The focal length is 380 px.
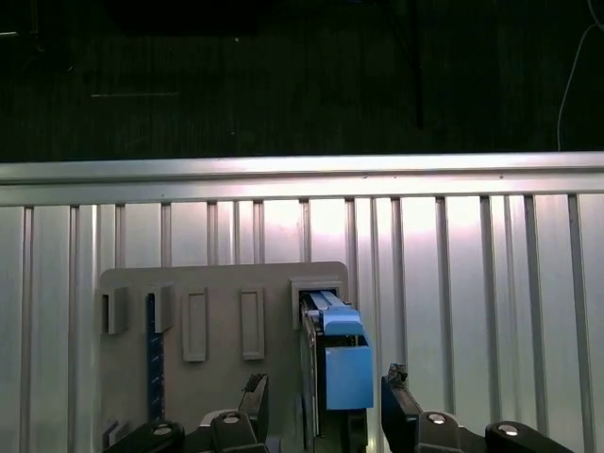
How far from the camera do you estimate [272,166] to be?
0.321 meters

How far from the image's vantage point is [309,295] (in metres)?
0.271

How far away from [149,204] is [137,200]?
1.1cm

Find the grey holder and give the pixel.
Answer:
(216, 293)

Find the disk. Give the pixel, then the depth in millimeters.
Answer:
(344,364), 162 millimeters

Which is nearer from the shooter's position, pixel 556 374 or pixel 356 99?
pixel 556 374

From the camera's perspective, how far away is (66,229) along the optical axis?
0.317 meters

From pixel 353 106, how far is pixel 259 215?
0.901 meters

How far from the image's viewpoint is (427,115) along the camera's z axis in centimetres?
112.9

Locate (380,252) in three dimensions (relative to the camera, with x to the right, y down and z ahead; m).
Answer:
(0.069, 0.018, 0.322)

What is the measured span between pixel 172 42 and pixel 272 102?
356 millimetres

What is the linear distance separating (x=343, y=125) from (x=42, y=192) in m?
0.920

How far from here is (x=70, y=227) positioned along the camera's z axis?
31.8 centimetres

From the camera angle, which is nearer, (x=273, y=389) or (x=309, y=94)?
(x=273, y=389)

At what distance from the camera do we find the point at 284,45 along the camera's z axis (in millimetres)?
1132

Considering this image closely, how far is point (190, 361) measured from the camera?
0.997 ft

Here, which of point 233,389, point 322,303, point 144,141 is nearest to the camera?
point 322,303

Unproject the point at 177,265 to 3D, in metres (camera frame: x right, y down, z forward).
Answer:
(-0.104, 0.029, 0.315)

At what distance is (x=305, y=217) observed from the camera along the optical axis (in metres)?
0.324
